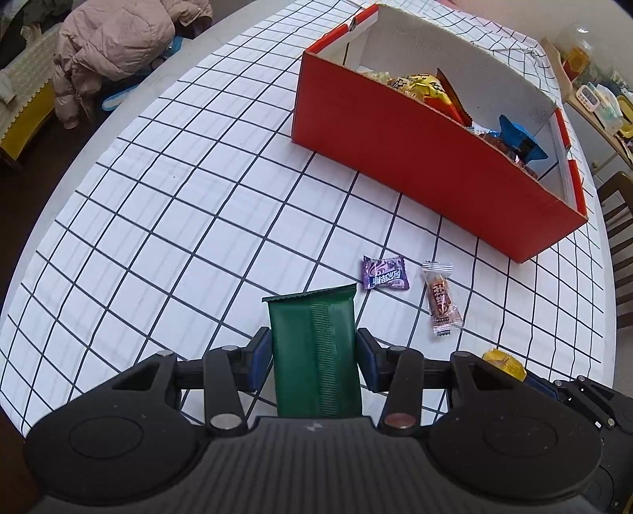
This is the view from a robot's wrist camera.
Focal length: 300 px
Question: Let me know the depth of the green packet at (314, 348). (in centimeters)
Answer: About 14.8 centimeters.

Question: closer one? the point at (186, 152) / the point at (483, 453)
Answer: The point at (483, 453).

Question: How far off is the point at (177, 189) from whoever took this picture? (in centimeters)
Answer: About 24.7 centimeters.

